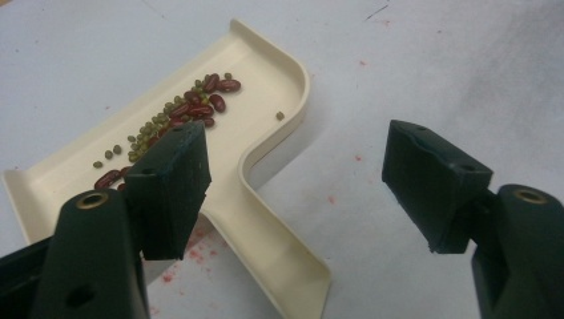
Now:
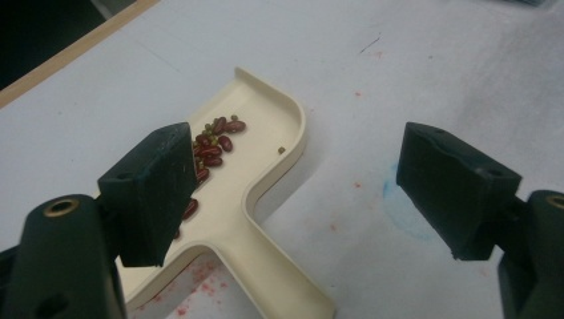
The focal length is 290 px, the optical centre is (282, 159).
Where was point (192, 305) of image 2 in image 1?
[179, 271]
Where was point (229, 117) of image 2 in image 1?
[222, 75]
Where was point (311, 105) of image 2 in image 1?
[313, 70]
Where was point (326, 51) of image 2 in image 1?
[331, 13]
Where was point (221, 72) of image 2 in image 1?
[213, 23]
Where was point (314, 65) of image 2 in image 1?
[317, 27]
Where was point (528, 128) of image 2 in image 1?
[529, 114]
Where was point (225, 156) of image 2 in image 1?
[217, 116]
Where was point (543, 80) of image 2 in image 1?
[547, 67]
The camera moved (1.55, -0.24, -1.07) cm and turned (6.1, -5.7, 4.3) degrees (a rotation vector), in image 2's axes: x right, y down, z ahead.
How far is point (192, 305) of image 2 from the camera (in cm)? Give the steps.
Same point in image 1: (179, 271)
Lens distortion: small
Corrected for the turn = (179, 271) rotated by (-6.1, 5.7, -4.3) degrees = (216, 311)
Shift in x = 216 - 192 = 24 px
Pixels from centre = 216 - 282 = -66 px
Depth = (focal length · move right - pixels from centre · move ahead) / shift = (290 · 1.55 - (-66) · (-1.07)) / 24 = (449.5 - 70.62) / 24 = 378.88 / 24 = 15.8 cm
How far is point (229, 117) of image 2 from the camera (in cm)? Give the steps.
Same point in image 1: (222, 75)
Lens distortion: small
Corrected for the turn = (222, 75) rotated by (-6.1, 5.7, -4.3) degrees = (248, 112)
Shift in x = 248 - 229 = 19 px
Pixels from centre = 248 - 282 = -34 px
Depth = (focal length · move right - pixels from centre · move ahead) / shift = (290 · 1.55 - (-34) · (-1.07)) / 19 = (449.5 - 36.38) / 19 = 413.12 / 19 = 21.7 cm
